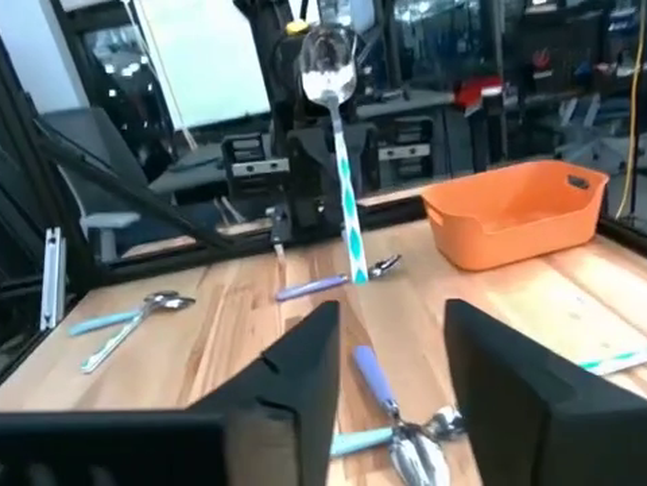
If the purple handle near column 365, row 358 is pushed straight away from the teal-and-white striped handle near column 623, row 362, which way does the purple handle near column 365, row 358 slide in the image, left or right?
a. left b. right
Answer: a. left
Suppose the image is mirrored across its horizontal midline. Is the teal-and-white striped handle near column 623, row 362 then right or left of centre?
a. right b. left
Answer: a. right
